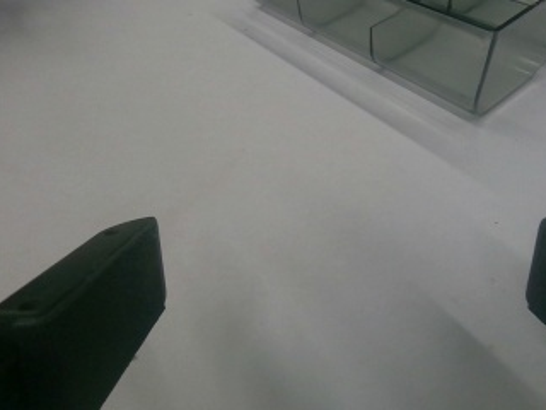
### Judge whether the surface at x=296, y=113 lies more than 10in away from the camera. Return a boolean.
false

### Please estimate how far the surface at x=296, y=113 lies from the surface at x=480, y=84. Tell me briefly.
I get 3.3in.

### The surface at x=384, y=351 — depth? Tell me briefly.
I'd say 4.4in.

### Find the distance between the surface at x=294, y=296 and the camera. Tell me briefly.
I'd estimate 5.0in.

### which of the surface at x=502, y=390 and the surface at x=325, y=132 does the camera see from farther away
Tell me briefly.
I think the surface at x=325, y=132.

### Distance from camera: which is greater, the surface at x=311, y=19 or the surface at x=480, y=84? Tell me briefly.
The surface at x=311, y=19 is deeper.

